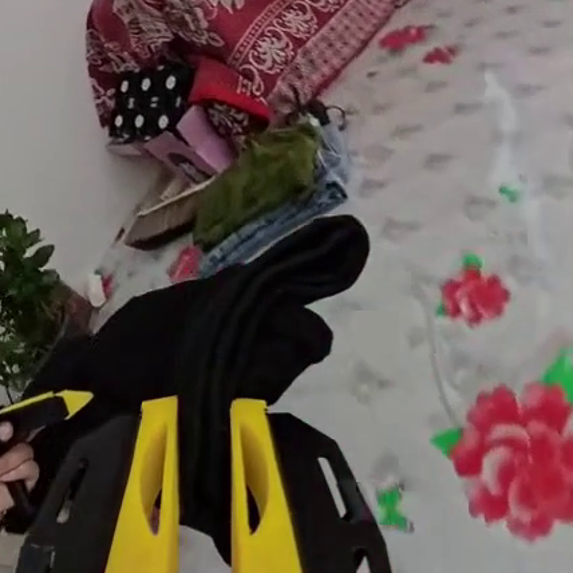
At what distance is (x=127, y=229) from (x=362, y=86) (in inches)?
37.38

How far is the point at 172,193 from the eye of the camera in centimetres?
114.6

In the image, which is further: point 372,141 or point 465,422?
point 372,141

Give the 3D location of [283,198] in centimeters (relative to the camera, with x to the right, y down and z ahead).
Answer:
(-0.2, -15.8, 70.2)

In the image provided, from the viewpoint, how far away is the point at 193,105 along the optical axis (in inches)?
36.00

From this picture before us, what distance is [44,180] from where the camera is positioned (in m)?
1.15

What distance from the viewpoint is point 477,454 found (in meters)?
0.34

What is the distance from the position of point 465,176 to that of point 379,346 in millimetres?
300

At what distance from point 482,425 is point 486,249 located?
0.735 feet

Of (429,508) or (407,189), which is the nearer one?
(429,508)

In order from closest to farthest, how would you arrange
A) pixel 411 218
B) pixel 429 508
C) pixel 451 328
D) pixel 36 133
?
pixel 429 508 < pixel 451 328 < pixel 411 218 < pixel 36 133

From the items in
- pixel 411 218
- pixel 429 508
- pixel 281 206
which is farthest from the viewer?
pixel 281 206

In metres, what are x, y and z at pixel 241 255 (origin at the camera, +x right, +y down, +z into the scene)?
(-0.086, -0.063, 0.762)

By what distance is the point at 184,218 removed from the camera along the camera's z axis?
0.99m

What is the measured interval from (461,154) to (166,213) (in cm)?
76.8

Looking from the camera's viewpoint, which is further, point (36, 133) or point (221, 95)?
point (36, 133)

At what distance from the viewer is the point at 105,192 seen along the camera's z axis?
1304 millimetres

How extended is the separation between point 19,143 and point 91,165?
0.881 ft

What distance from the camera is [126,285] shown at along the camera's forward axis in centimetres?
112.3

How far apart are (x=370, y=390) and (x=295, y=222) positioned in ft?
1.22

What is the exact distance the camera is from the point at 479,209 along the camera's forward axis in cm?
51.4

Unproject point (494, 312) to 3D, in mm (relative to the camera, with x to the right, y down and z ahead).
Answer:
(241, 15, 421)

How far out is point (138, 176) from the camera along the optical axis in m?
1.36
